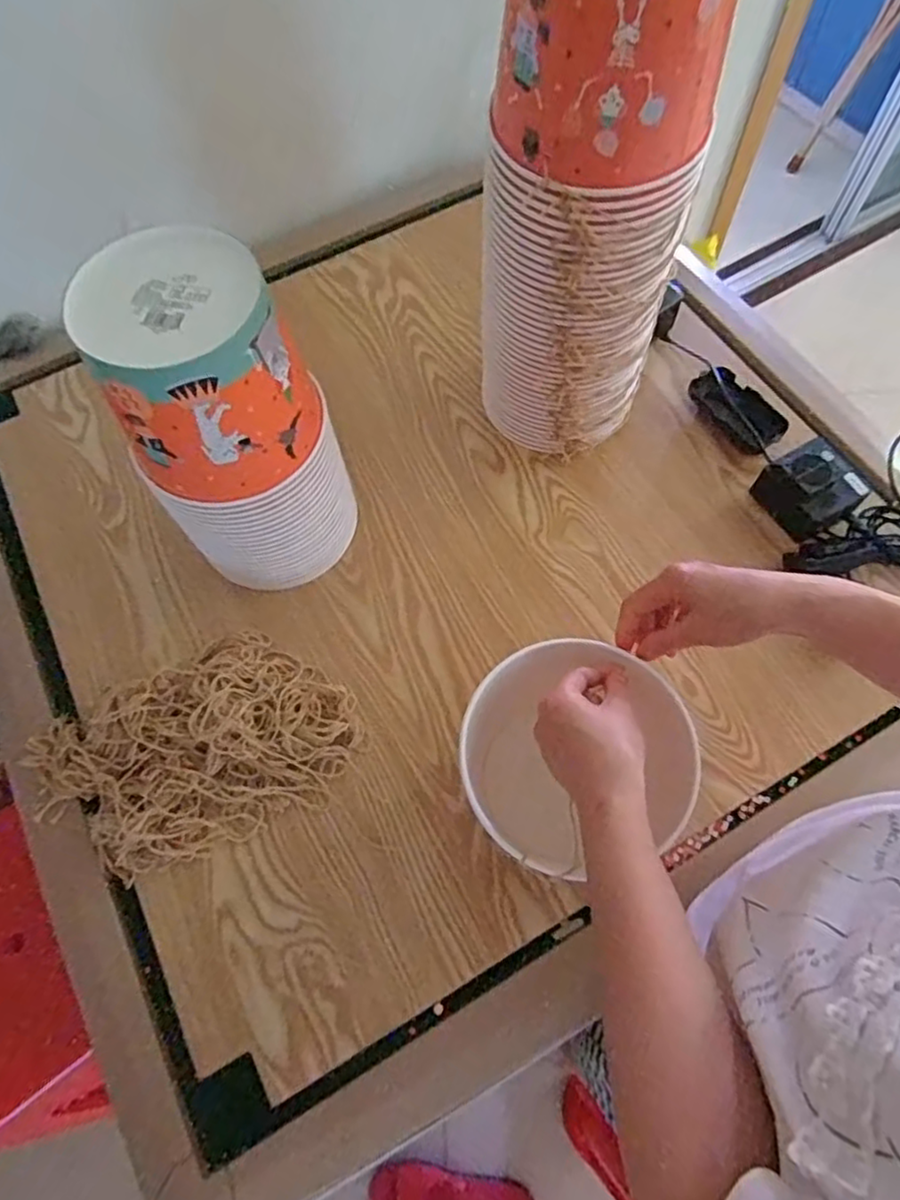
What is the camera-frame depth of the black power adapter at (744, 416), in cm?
70.4
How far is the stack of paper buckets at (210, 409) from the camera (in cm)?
55.5
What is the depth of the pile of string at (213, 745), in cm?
57.5
